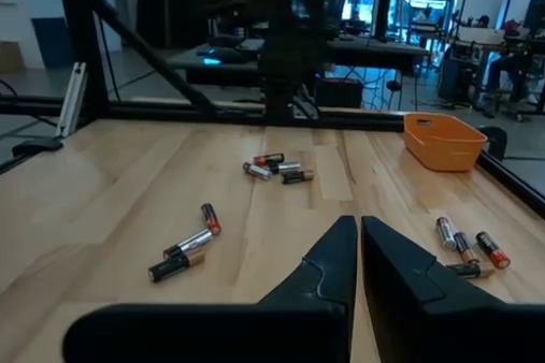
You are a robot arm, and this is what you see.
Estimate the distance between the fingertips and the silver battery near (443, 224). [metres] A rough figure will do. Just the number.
0.33
